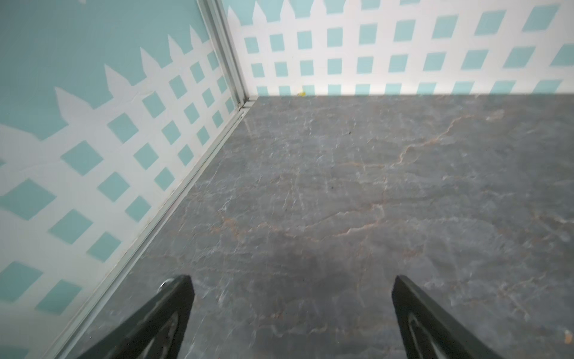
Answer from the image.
Q: How much distance separates the camera from the surface at column 372, row 74 (centimeters)? Write numbers in words.
A: forty-one centimetres
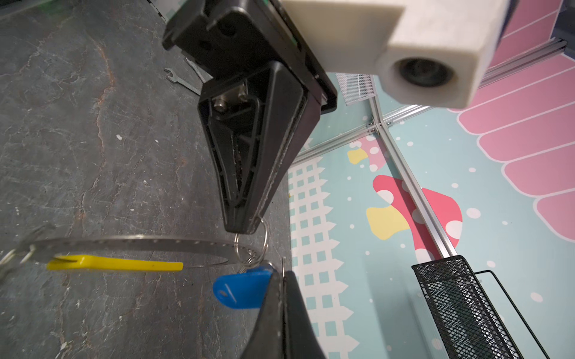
Q: How much distance separates the camera from the surface at column 296, row 136 (centimeters)? Write numbers in words.
A: eleven centimetres
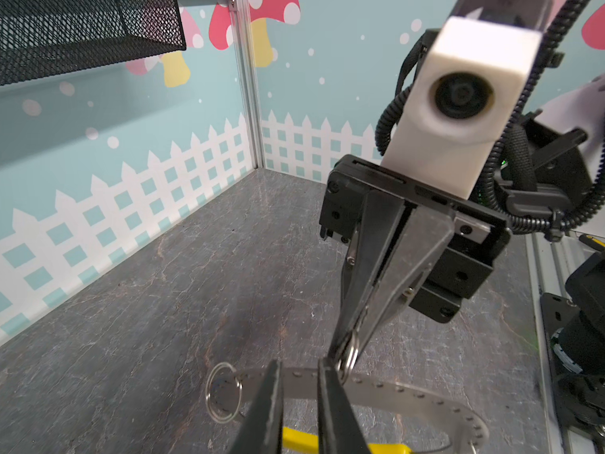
Q: How much distance separates the camera from the surface at column 506, row 407 (centimeters)? Write numbers in words.
A: thirty-three centimetres
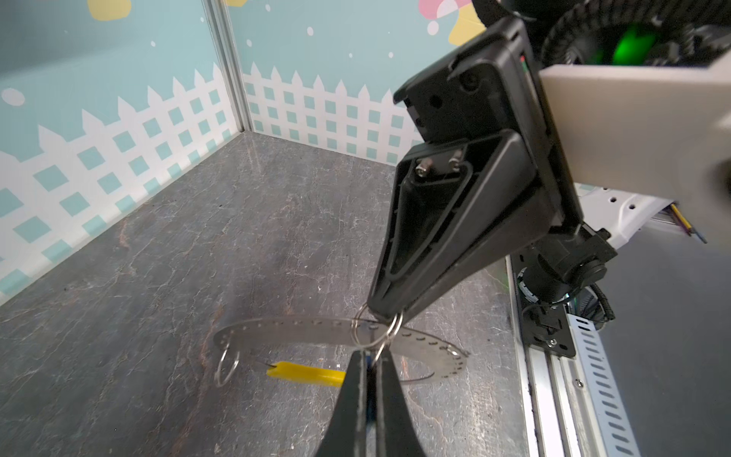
Q: How much distance separates the camera from the surface at column 493, row 359 (centimeters)? Write numbers in words.
A: thirty-five centimetres
